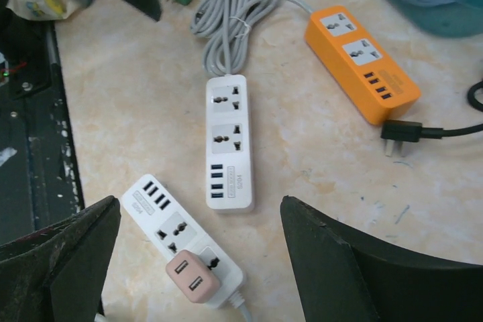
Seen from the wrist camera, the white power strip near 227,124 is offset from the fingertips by 2.5 cm to the right.
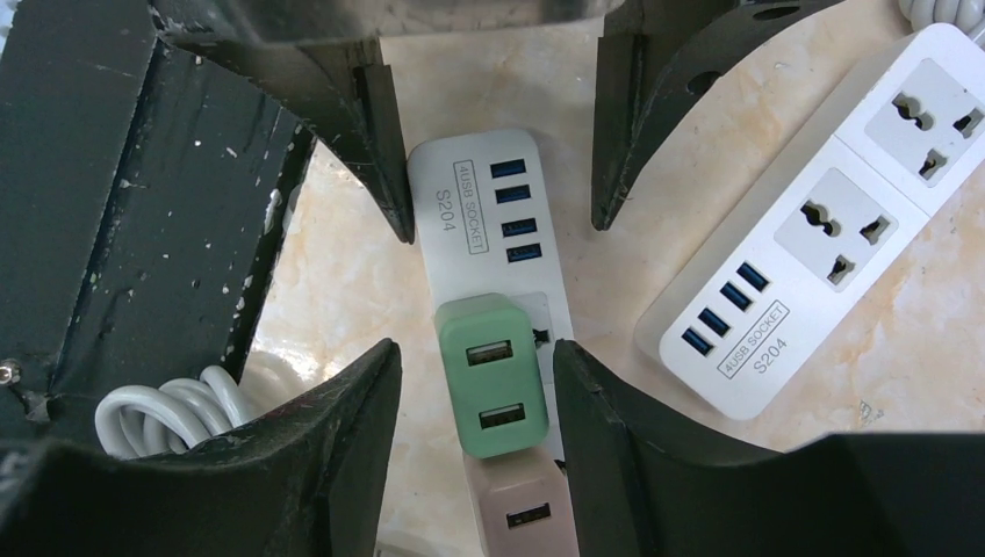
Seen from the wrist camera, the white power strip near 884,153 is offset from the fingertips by 14.5 cm to the right.
